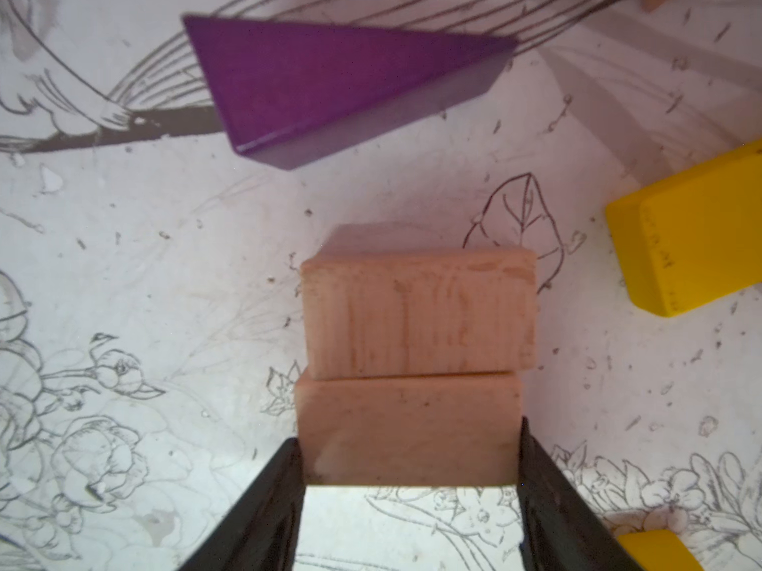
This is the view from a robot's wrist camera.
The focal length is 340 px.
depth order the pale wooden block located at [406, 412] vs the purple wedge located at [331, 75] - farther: the pale wooden block
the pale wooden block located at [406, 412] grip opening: 0.028m
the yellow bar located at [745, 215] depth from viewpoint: 0.083m
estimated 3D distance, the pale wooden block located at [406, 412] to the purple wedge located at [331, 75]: 0.075m
